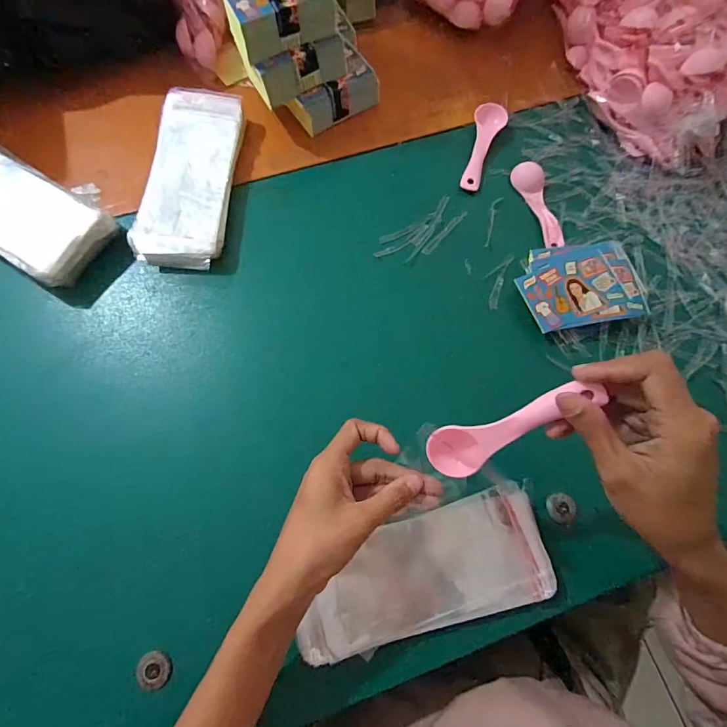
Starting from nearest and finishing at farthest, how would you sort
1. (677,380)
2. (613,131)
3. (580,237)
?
(677,380) < (580,237) < (613,131)

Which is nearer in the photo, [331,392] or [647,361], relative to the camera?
[647,361]

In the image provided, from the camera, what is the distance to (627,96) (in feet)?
1.461

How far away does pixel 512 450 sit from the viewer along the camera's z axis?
1.181ft

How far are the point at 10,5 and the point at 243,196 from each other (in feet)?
0.959

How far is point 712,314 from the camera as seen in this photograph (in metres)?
0.412

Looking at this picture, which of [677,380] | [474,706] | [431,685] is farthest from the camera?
[431,685]

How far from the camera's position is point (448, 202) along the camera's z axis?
17.82 inches

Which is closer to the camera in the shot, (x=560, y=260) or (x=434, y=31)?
(x=560, y=260)

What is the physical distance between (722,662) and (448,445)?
213 mm

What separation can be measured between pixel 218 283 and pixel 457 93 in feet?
1.162

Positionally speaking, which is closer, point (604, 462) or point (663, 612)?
point (604, 462)

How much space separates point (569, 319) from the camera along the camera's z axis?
0.395 meters

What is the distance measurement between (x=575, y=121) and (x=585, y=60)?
7.2 cm

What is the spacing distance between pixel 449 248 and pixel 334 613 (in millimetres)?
347

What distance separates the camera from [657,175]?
46.6cm

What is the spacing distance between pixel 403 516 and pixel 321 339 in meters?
0.246

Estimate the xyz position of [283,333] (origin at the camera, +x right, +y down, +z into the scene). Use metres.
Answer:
(-0.092, -0.034, 0.487)

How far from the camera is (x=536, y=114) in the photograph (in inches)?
19.24

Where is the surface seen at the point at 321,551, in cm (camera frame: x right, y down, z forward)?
(-2.5, 11.2, 25.2)

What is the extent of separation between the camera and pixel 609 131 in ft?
1.578

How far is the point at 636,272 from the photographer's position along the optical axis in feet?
1.384

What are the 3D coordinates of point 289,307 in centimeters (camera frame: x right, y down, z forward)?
(-8.5, -6.4, 48.4)
